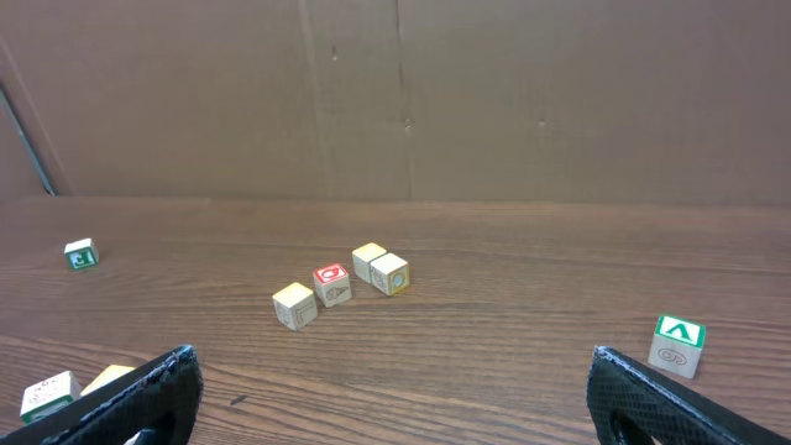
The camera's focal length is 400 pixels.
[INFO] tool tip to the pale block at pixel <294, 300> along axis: 243 mm
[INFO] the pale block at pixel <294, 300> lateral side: Left
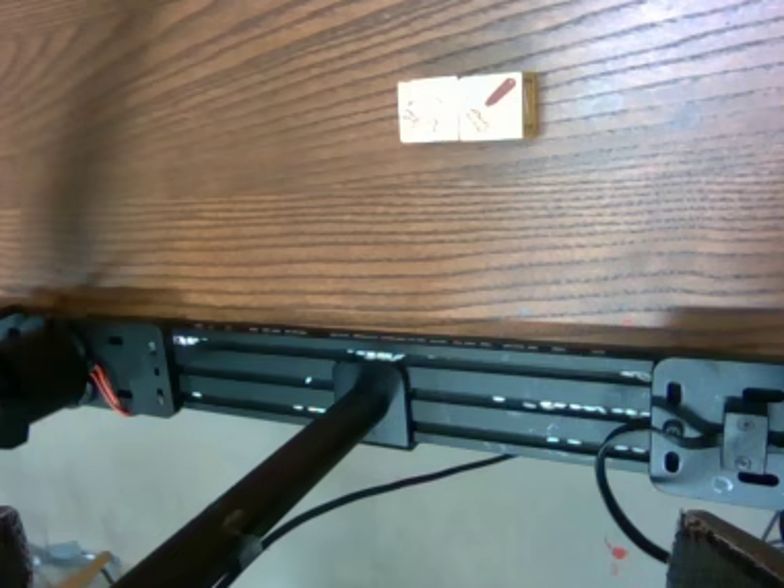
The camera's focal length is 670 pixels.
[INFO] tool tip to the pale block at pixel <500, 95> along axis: 247 mm
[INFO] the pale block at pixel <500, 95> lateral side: Right
